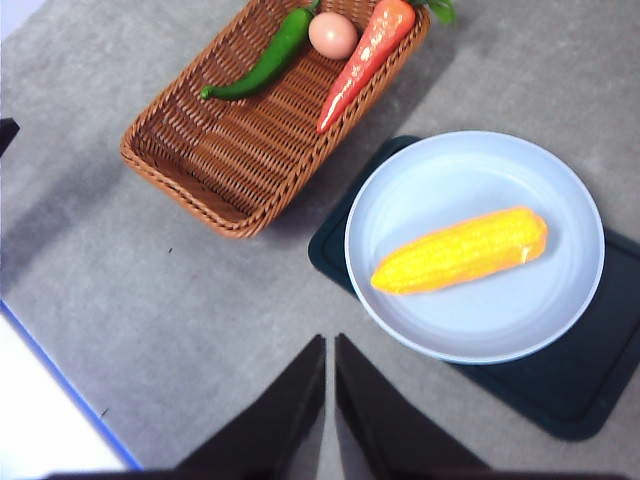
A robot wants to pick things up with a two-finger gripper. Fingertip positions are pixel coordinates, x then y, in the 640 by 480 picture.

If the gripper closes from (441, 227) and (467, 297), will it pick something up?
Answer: Yes

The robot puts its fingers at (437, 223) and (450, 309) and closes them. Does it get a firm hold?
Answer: Yes

